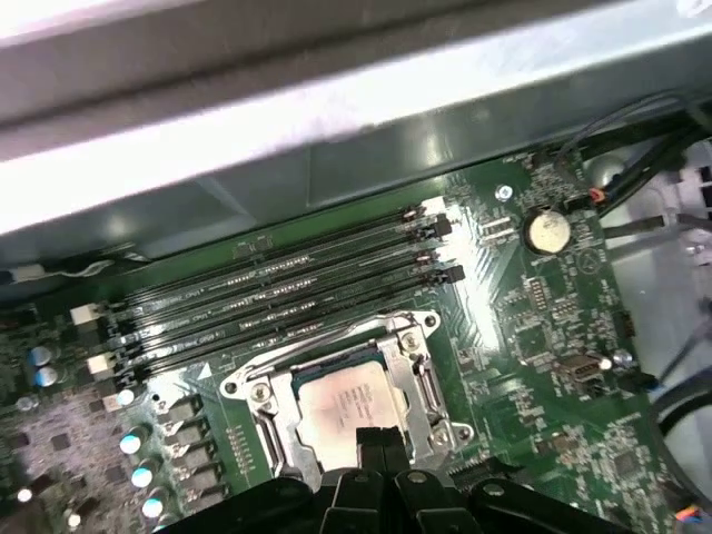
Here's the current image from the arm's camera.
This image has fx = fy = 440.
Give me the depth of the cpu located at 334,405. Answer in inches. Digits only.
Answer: 7.6
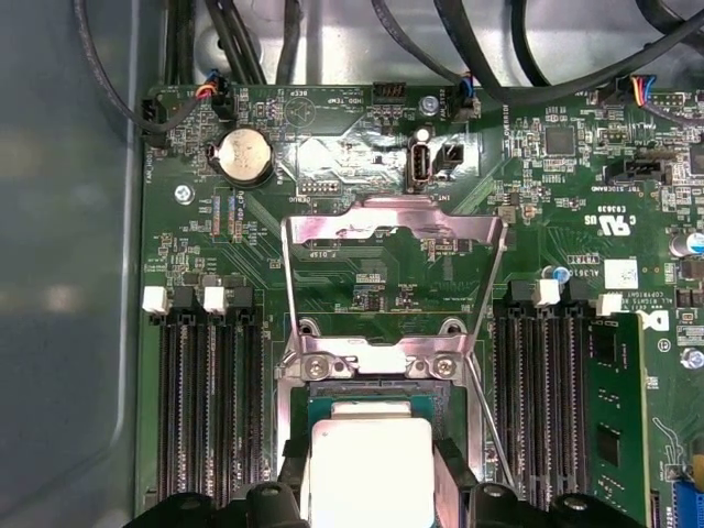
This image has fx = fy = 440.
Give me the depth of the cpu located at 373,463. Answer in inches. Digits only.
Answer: 5.5
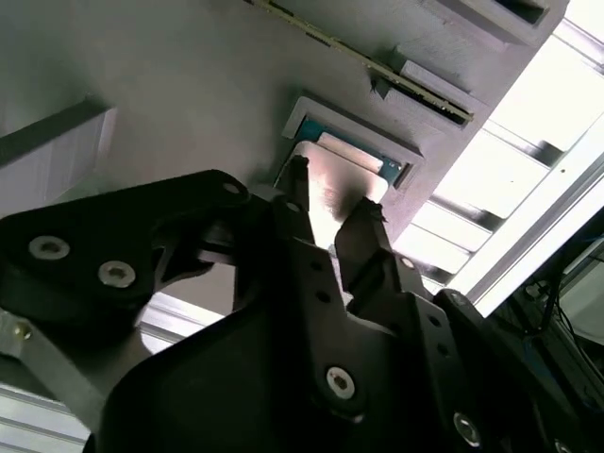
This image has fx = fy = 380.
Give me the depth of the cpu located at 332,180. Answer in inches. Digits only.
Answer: 6.1
